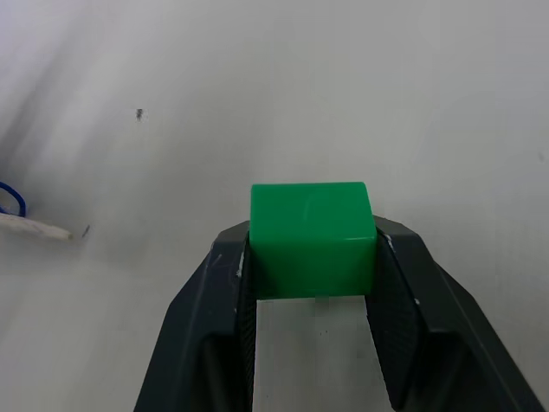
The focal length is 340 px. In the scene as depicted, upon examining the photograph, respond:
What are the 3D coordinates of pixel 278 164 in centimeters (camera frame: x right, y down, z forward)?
(0.1, -1.6, 13.5)

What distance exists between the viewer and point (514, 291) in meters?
0.10

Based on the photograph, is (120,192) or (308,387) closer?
(308,387)

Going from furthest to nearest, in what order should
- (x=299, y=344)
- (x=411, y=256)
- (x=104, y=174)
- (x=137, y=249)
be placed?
(x=104, y=174)
(x=137, y=249)
(x=299, y=344)
(x=411, y=256)

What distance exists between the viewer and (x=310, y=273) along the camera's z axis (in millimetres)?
79

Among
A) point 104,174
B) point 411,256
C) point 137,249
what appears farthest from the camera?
point 104,174

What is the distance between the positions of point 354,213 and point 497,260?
0.176 ft

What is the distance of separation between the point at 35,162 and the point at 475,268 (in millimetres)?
205

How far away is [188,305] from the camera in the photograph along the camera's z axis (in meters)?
0.06

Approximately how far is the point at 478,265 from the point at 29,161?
211 mm

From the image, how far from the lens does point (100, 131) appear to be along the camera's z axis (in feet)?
0.58

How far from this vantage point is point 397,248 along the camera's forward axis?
0.228 feet

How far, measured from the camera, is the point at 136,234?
0.14m

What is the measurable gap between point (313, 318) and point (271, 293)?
0.02 meters

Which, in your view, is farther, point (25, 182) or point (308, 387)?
point (25, 182)

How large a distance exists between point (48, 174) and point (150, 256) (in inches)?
3.31

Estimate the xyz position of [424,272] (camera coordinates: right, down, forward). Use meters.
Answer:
(0.028, 0.013, 0.064)

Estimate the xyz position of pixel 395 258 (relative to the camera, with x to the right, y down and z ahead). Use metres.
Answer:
(0.024, 0.010, 0.067)

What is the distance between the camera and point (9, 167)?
180 mm

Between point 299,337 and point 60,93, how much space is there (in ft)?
0.67

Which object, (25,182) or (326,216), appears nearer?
(326,216)

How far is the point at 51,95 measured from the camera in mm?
202

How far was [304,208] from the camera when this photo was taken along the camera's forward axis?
0.08 meters
